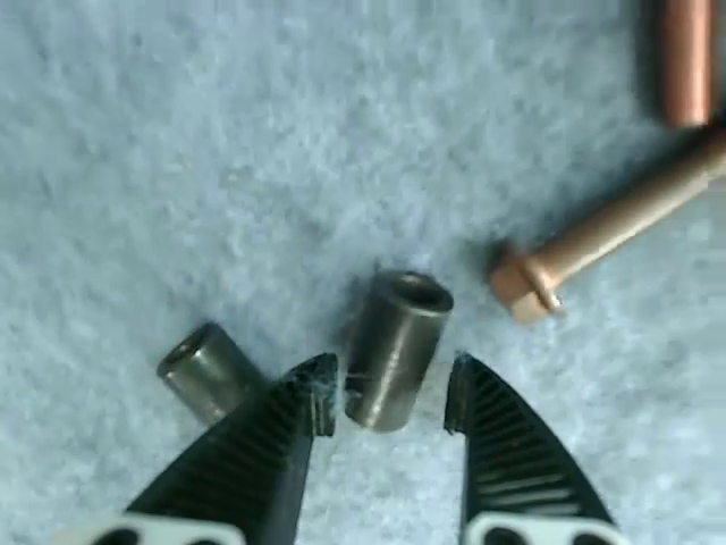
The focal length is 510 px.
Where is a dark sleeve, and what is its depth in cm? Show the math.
Position in the image: (397, 341)
Endpoints: (361, 426), (418, 274)
Span in pixels = sqrt((418 - 361)^2 + (426 - 274)^2) = 162 px
True span ≈ 3.7 cm
Depth = focal length * true span / span in pixels = 510 * 3.7 / 162 = 11.6 cm
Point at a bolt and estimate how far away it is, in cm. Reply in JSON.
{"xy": [602, 234], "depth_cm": 10.2}
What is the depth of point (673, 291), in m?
0.117
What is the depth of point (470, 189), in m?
0.109
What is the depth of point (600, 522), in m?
0.074
